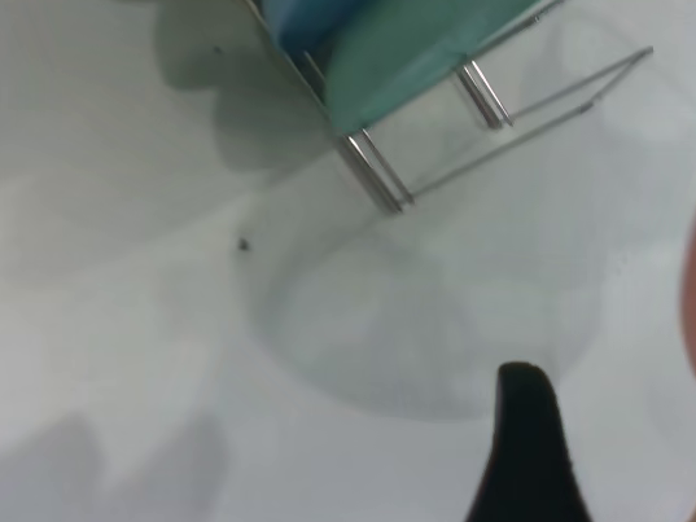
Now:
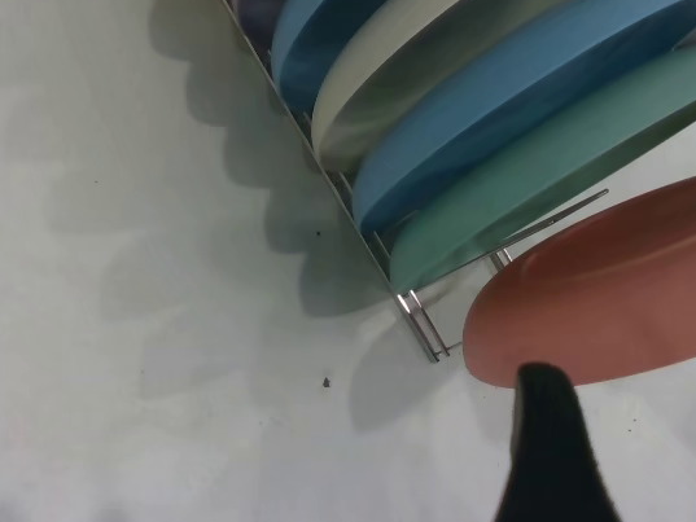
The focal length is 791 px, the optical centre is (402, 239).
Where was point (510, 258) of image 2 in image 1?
[482, 76]
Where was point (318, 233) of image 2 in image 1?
[231, 60]
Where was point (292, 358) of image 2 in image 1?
[210, 222]
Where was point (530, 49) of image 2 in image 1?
out of view
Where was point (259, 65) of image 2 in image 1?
out of view
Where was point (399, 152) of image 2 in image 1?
out of view
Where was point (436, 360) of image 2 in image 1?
[398, 211]
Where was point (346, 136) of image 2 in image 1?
out of view
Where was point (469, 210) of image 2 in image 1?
[419, 6]
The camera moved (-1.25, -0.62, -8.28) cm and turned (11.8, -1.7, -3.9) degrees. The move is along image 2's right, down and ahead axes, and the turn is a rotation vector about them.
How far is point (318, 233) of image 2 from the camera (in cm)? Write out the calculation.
Same point in image 1: (231, 60)
Lens distortion: small
With the camera's turn undone = (231, 60) rotated by (-11.8, 1.7, 3.9) degrees = (266, 216)
Parallax in x = 266 - 318 = -52 px
Pixels from centre = 266 - 402 = -136 px
Depth = (focal length * move right - pixels from centre * move ahead) / parallax = (791 * (-1.25) - (-136) * (-8.28)) / (-52) = (-988.75 - 1126.08) / (-52) = -2114.83 / (-52) = 40.7 cm
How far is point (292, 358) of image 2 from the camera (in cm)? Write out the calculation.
Same point in image 1: (210, 222)
Lens distortion: small
With the camera's turn undone = (210, 222) rotated by (-11.8, 1.7, 3.9) degrees = (228, 374)
Parallax in x = 228 - 292 = -64 px
Pixels from centre = 228 - 402 = -174 px
Depth = (focal length * move right - pixels from centre * move ahead) / parallax = (791 * (-1.25) - (-174) * (-8.28)) / (-64) = (-988.75 - 1440.72) / (-64) = -2429.47 / (-64) = 38.0 cm
